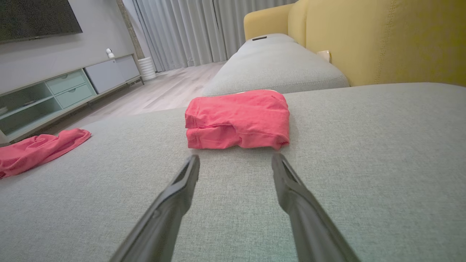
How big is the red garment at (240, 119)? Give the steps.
Physical span: about 14.8 cm
Opposite edges: (185, 118), (288, 120)
Apparent span = sqrt((288 - 185)^2 + (120 - 118)^2) = 103 px
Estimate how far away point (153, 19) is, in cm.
348.7
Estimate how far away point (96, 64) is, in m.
2.156
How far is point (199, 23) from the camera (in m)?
3.419
